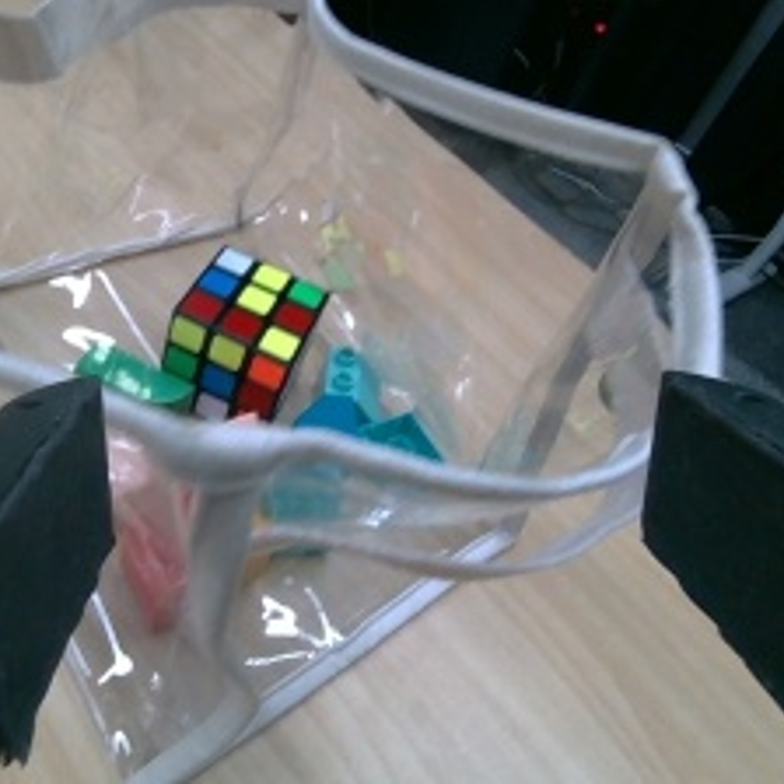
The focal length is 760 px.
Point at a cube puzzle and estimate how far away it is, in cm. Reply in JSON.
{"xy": [250, 309], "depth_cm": 33.2}
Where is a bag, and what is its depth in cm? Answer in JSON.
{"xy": [148, 201], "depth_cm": 45.5}
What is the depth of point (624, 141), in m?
0.199
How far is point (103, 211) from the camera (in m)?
0.438
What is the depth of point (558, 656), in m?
0.326
